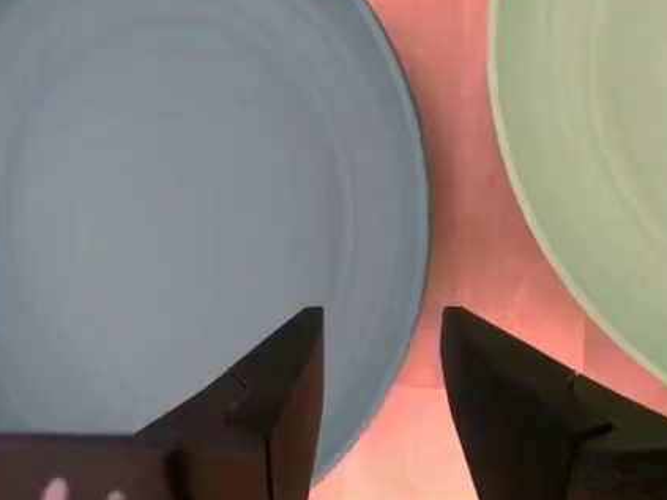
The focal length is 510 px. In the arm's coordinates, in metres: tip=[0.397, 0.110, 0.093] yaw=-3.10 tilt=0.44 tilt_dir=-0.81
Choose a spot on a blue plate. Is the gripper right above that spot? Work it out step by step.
Blue plate: at (153, 186)
Where the gripper would land: (419, 307)
Gap right in the picture ≈ -0.115 m
Gap up in the picture ≈ 0.044 m
Picture right, in the arm's axes = (cos(yaw), sin(yaw)) = (cos(-3.10), sin(-3.10)) = (-0.999, -0.042)
Picture up, in the arm's axes = (-sin(yaw), cos(yaw)) = (0.042, -0.999)
Move = gap right · picture right + gap up · picture up = -0.115 · (-0.999, -0.042) + 0.044 · (0.042, -0.999) = (0.117, -0.039) m
New position = tip + move = (0.397, 0.110) + (0.117, -0.039) = (0.514, 0.071) m
Distance to move = √(0.117² + (-0.039)²) = 0.123 m
Lined up (within 0.02 m)? 0.123 ≥ 0.02, so no
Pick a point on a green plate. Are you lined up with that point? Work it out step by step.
Green plate: at (666, 60)
Where the gripper would land: (419, 307)
Gap right in the picture ≈ 0.078 m
Gap up in the picture ≈ 0.082 m
Picture right, in the arm's axes = (cos(yaw), sin(yaw)) = (cos(-3.10), sin(-3.10)) = (-0.999, -0.042)
Picture up, in the arm's axes = (-sin(yaw), cos(yaw)) = (0.042, -0.999)
Move = gap right · picture right + gap up · picture up = 0.078 · (-0.999, -0.042) + 0.082 · (0.042, -0.999) = (-0.074, -0.085) m
New position = tip + move = (0.397, 0.110) + (-0.074, -0.085) = (0.323, 0.025) m
Distance to move = √((-0.074)² + (-0.085)²) = 0.113 m
Lined up (within 0.02 m)? 0.113 ≥ 0.02, so no
